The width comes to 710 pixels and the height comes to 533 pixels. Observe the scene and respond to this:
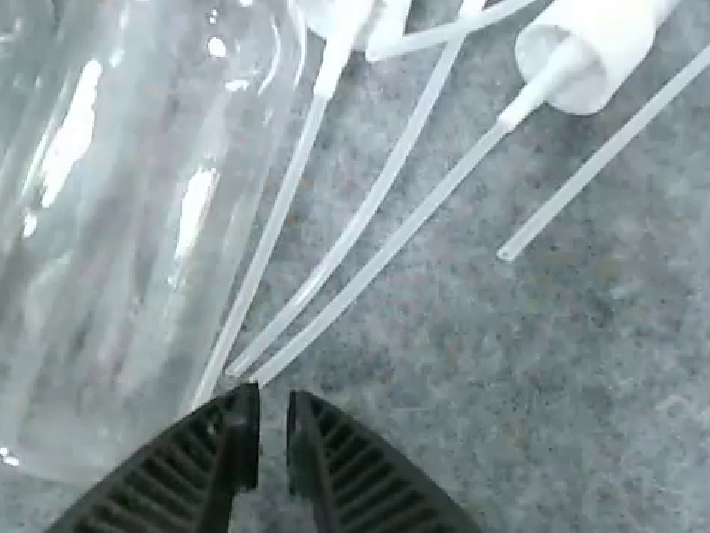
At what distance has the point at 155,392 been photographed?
0.435 ft

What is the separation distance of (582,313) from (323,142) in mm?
67

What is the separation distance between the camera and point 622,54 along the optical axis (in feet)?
0.447

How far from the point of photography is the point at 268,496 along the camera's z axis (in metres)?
0.133

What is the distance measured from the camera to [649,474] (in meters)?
0.143

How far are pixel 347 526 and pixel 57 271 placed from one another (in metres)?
0.080

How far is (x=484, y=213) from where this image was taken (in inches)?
5.78

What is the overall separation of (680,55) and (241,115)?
0.328ft

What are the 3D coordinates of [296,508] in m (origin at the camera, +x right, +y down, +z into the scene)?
(-0.012, 0.049, 0.133)

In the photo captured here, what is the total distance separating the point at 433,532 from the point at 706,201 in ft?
0.343

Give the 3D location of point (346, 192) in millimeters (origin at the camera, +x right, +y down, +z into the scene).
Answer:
(-2, -16, 144)

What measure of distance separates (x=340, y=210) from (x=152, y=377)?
5.2 centimetres

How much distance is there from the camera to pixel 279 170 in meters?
0.143

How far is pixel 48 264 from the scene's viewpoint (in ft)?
0.438

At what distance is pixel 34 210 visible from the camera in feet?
0.442

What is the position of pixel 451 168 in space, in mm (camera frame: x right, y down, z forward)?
(21, -21, 147)

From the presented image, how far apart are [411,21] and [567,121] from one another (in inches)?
1.60

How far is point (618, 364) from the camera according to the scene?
0.146m
